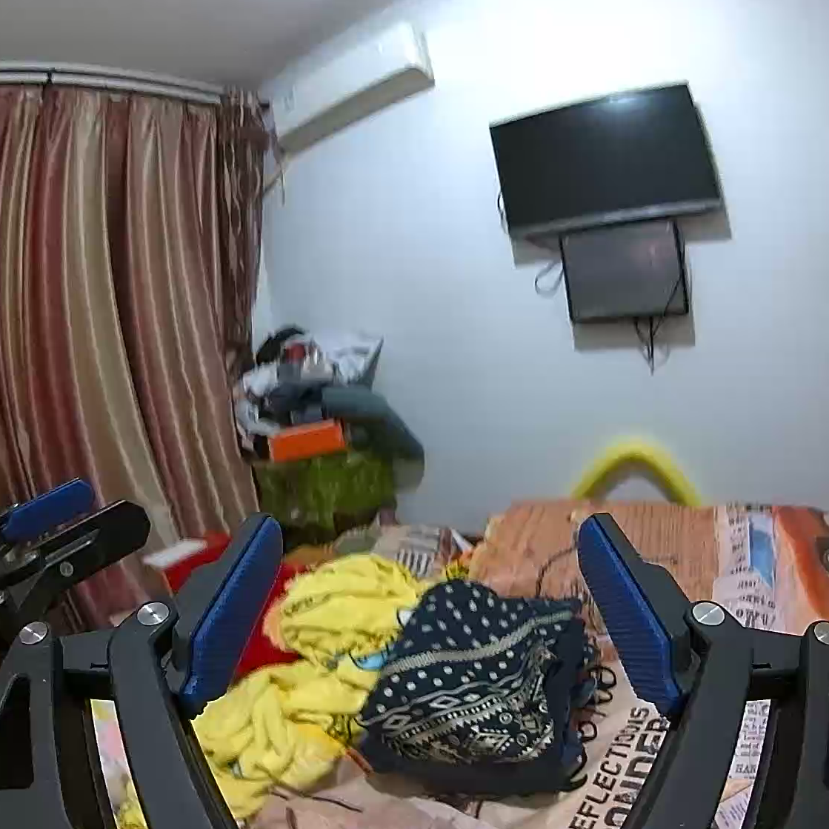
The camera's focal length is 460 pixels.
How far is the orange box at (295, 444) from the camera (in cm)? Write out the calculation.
Physical size ≈ 27.6 cm
Edge pixels: (268, 450), (343, 434)
Size in pixels = √((343 - 268)² + (450 - 434)²) = 77 px
Depth = focal length × physical size / size in pixels = 460 × 27.6 / 77 = 164.9 cm
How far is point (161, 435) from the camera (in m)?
1.60
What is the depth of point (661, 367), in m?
1.35
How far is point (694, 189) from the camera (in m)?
1.10
